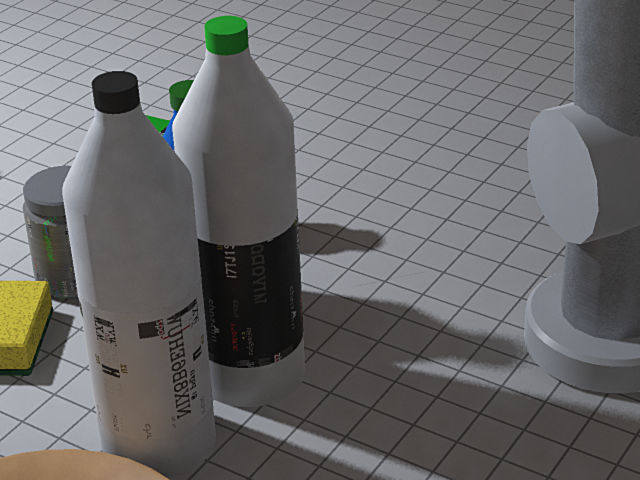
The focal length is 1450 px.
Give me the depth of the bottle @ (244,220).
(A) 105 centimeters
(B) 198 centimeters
A
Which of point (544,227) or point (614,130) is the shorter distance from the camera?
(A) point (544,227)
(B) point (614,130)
B
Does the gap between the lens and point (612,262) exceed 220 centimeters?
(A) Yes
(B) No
B
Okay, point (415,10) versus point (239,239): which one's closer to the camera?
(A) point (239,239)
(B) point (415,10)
A
